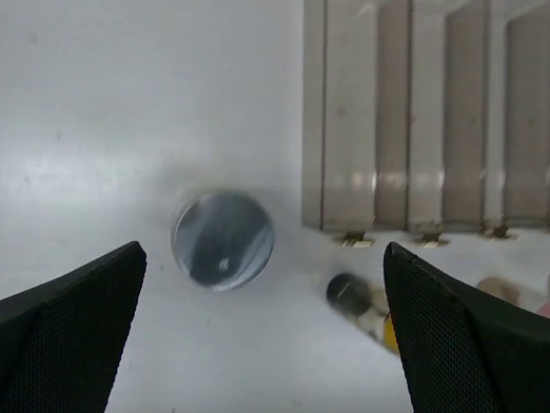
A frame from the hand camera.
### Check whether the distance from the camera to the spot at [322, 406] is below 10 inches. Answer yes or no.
No

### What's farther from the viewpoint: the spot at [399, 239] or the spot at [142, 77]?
spot at [399, 239]

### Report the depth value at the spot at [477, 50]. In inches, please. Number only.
17.6

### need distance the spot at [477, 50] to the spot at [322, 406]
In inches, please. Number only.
16.3

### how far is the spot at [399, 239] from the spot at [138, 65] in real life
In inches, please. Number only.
12.0

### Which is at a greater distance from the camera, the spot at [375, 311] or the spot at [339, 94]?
spot at [339, 94]

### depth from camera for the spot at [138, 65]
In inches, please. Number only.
14.2

